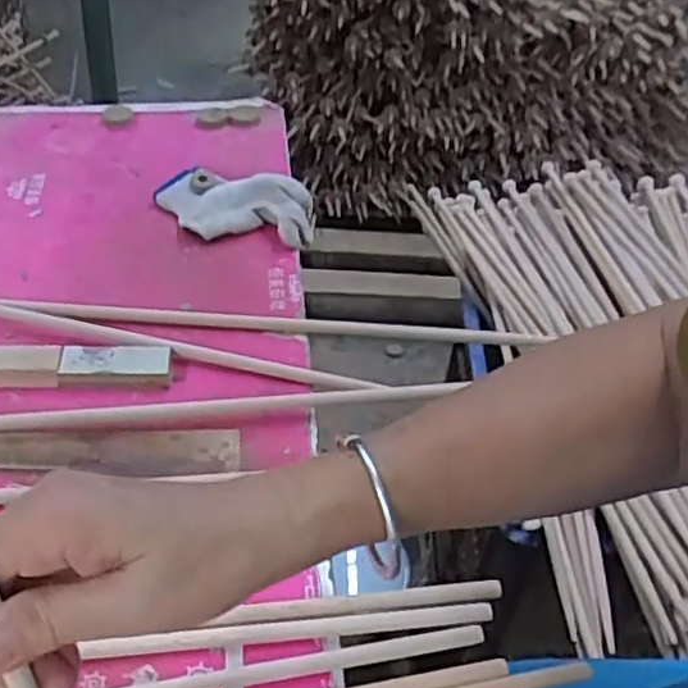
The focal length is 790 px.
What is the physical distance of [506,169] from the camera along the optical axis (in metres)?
1.728

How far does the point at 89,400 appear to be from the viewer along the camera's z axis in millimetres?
557

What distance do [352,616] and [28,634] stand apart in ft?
0.726

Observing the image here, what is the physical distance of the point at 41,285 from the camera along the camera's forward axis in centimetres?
65.9

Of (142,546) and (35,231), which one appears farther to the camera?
(35,231)

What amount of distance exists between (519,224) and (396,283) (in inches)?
18.29

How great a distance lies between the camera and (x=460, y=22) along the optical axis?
1.556 metres

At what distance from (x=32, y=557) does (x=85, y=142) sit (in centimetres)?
67.9

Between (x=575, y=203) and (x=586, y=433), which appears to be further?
(x=575, y=203)

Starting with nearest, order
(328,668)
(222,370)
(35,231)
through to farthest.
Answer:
(328,668)
(222,370)
(35,231)

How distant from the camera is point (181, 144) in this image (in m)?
0.864

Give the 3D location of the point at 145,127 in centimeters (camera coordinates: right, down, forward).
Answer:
(-22.5, -24.0, 88.3)

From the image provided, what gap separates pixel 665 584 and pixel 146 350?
1.625ft

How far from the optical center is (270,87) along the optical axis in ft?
5.264

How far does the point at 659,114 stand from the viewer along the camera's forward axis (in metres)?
1.677

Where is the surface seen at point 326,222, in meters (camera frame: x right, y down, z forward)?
(-0.048, -0.259, 1.748)

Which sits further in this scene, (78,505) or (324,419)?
(324,419)

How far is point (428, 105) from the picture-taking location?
1.677 meters

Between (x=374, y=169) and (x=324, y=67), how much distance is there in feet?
0.746

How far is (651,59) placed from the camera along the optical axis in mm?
1582

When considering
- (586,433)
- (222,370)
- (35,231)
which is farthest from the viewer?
(35,231)

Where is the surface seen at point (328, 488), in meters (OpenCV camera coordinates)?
(-0.007, 0.058, 0.314)

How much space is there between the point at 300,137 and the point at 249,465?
1.246m
